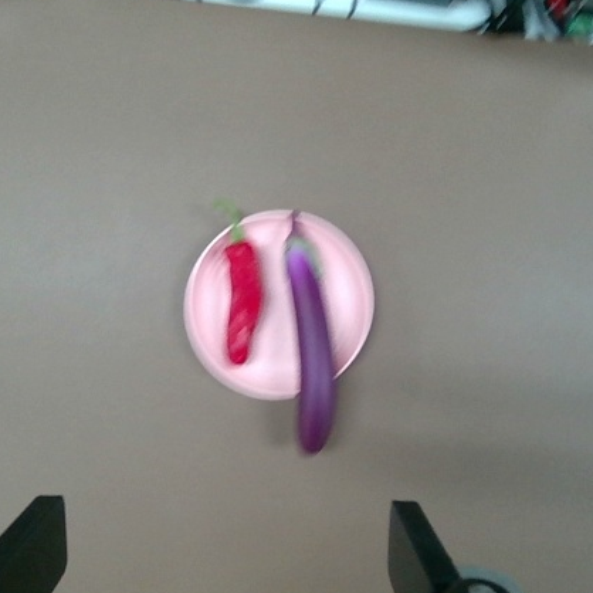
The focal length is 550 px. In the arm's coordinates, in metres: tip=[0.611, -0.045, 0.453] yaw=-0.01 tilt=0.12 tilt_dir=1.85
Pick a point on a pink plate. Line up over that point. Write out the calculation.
Pink plate: pixel (268, 376)
Where the gripper would land: (269, 394)
Offset right in the picture ≈ 0.000 m
Offset up in the picture ≈ 0.018 m
Picture right, in the arm's axes = (cos(yaw), sin(yaw)) = (cos(-0.01), sin(-0.01)) = (1.000, -0.010)
Picture up, in the arm's axes = (-sin(yaw), cos(yaw)) = (0.010, 1.000)
Move = offset right * picture right + offset up * picture up = 0.000 * (1.000, -0.010) + 0.018 * (0.010, 1.000) = (0.000, 0.018) m
Target = tip + move = (0.611, -0.045) + (0.000, 0.018) = (0.611, -0.027) m
Length of the move = sqrt(0.000^2 + 0.018^2) = 0.018 m
Already lined up (within 0.02 m)? 0.018 < 0.02, so yes
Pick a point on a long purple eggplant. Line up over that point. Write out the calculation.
Long purple eggplant: pixel (317, 355)
Where the gripper would land: (269, 394)
Offset right in the picture ≈ 0.050 m
Offset up in the picture ≈ 0.042 m
Picture right, in the arm's axes = (cos(yaw), sin(yaw)) = (cos(-0.01), sin(-0.01)) = (1.000, -0.010)
Picture up, in the arm's axes = (-sin(yaw), cos(yaw)) = (0.010, 1.000)
Move = offset right * picture right + offset up * picture up = 0.050 * (1.000, -0.010) + 0.042 * (0.010, 1.000) = (0.050, 0.042) m
Target = tip + move = (0.611, -0.045) + (0.050, 0.042) = (0.661, -0.003) m
Length of the move = sqrt(0.050^2 + 0.042^2) = 0.065 m
Already lined up (within 0.02 m)? 0.065 >= 0.02, so no
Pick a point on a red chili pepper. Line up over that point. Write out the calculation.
Red chili pepper: pixel (247, 294)
Where the gripper would land: (269, 394)
Offset right in the picture ≈ -0.019 m
Offset up in the picture ≈ 0.107 m
Picture right, in the arm's axes = (cos(yaw), sin(yaw)) = (cos(-0.01), sin(-0.01)) = (1.000, -0.010)
Picture up, in the arm's axes = (-sin(yaw), cos(yaw)) = (0.010, 1.000)
Move = offset right * picture right + offset up * picture up = -0.019 * (1.000, -0.010) + 0.107 * (0.010, 1.000) = (-0.018, 0.107) m
Target = tip + move = (0.611, -0.045) + (-0.018, 0.107) = (0.593, 0.062) m
Length of the move = sqrt((-0.018)^2 + 0.107^2) = 0.109 m
Already lined up (within 0.02 m)? 0.109 >= 0.02, so no
